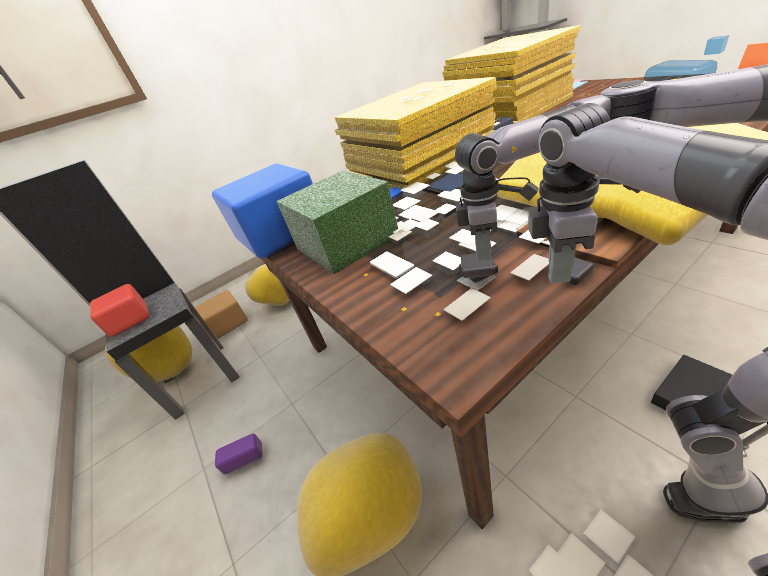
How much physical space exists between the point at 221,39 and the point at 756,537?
3319mm

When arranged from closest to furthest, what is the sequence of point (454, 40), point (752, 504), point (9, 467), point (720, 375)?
point (752, 504) → point (720, 375) → point (9, 467) → point (454, 40)

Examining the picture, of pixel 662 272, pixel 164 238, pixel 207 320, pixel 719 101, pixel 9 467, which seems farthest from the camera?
pixel 164 238

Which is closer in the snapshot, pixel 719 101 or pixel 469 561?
pixel 719 101

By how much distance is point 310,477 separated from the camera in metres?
1.083

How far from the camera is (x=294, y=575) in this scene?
1146 mm

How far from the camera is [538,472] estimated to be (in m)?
1.223

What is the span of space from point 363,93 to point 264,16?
34.86 inches

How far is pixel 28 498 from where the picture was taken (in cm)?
137.8

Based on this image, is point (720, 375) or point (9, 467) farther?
point (9, 467)

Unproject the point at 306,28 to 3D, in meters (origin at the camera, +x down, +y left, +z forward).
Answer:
(-1.848, 0.552, 2.470)

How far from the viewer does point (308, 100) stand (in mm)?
2660

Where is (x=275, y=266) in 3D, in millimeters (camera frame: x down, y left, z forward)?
(-76, 383, 1225)

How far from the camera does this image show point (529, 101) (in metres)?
1.776

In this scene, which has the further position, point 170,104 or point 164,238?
point 164,238

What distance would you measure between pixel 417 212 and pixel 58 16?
213.8 cm

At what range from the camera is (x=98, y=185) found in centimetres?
152.1

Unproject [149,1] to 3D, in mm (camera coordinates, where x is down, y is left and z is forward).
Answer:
(-1609, 1317, 1948)

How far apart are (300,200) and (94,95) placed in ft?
5.782

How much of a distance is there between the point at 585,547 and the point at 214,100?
2.941 meters

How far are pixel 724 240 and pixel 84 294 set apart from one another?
3.318m

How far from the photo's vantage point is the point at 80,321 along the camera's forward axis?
2309 millimetres

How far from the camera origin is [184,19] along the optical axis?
6.770ft
